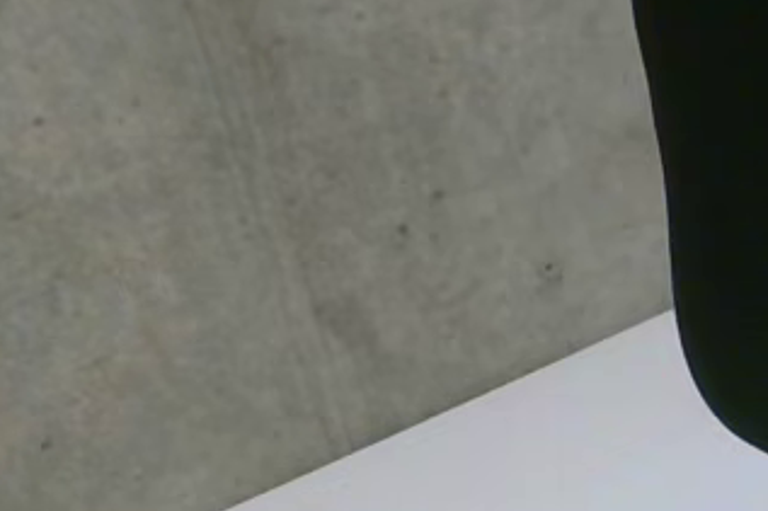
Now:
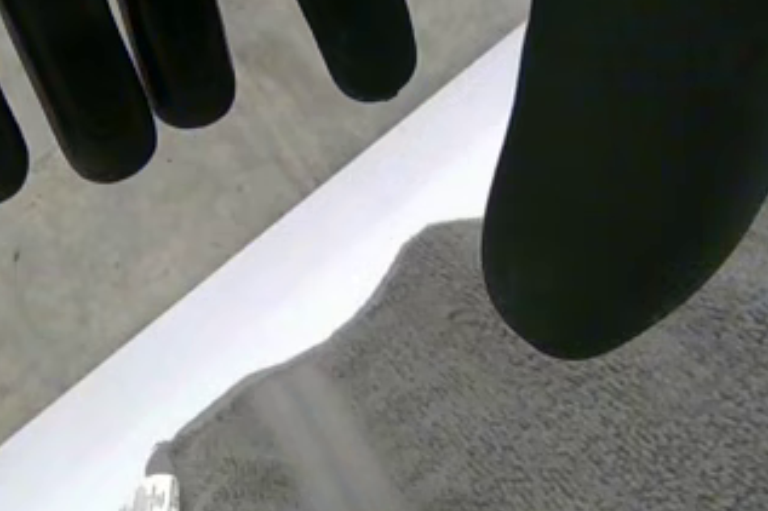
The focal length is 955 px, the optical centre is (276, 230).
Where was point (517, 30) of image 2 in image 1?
[584, 353]
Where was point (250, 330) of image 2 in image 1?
out of view
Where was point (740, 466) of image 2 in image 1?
out of view
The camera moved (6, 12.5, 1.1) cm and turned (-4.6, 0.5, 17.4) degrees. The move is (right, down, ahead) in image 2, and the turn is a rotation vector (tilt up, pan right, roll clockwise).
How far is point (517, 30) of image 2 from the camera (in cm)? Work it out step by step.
Match in image 1: (584, 353)
Lens distortion: small
Corrected for the turn = (584, 353) rotated by (4.6, -0.5, -17.4) degrees = (585, 181)
Parallax in y = 181 − 30 = 151 px
Pixels from centre = 181 − 230 = -49 px
Depth = (focal length × move down − pixels from centre × move ahead) ÷ parallax = (955 × 12.5 − (-49) × 1.1) ÷ 151 = (11937.5 − (-53.9)) ÷ 151 = 11991.4 ÷ 151 = 79.4 cm
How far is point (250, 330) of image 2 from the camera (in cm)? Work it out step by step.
Match in image 1: out of view, so can't triangulate
Estimated depth ≈ 57.9 cm
